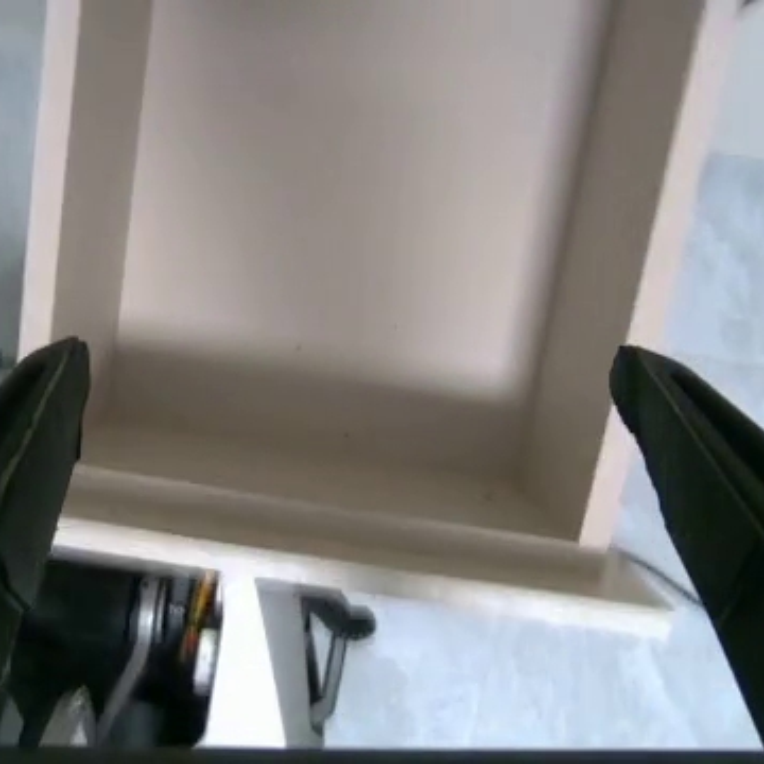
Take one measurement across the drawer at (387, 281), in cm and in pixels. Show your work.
Physical size: about 35.8 cm
Endpoints: (31, 240), (665, 314)
Apparent size = sqrt((665 - 31)^2 + (314 - 240)^2) = 638 px
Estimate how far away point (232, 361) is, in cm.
53.0
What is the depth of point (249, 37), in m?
0.499
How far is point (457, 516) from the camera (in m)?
0.447
